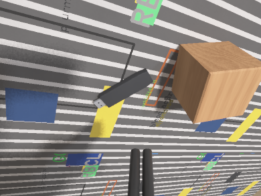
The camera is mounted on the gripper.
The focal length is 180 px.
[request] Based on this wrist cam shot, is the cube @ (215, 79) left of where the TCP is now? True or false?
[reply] False
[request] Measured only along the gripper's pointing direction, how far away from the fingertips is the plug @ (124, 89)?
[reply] Looks like 5.5 cm.
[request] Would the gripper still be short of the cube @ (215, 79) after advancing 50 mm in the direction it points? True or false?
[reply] False
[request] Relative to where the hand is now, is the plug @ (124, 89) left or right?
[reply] Going by the photo, left.
